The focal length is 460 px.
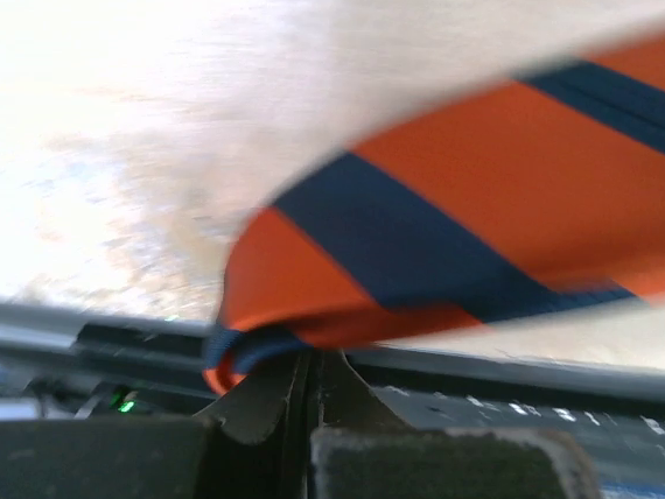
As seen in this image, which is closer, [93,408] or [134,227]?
[134,227]

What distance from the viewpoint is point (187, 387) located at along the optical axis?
20.9cm

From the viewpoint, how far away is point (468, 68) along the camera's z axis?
7.4 centimetres

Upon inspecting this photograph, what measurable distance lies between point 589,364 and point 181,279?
130 mm

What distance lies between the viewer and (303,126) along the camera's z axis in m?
0.091

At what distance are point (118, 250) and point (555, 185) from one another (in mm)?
129

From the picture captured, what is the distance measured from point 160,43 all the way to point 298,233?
0.144 ft

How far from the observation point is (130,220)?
13.2 cm

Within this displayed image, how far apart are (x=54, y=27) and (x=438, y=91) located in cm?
7.4

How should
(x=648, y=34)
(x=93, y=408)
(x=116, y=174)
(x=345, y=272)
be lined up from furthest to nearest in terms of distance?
(x=93, y=408), (x=116, y=174), (x=345, y=272), (x=648, y=34)

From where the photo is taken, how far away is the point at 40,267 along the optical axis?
0.171 meters

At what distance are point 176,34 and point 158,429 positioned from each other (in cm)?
7.3

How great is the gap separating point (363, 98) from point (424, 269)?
33mm

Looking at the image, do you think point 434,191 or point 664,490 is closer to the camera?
point 434,191

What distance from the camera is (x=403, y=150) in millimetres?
84

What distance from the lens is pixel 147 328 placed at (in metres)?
0.195

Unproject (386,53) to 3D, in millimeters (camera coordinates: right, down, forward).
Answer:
(9, -33, 76)

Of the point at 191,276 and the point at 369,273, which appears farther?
the point at 191,276

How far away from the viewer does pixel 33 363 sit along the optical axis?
238 mm

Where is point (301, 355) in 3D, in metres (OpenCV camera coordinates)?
(-0.007, 0.025, 0.109)

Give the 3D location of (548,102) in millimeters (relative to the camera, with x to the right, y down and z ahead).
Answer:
(35, -24, 72)

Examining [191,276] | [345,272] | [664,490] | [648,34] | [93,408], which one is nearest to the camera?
[648,34]

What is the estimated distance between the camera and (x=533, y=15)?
66 millimetres
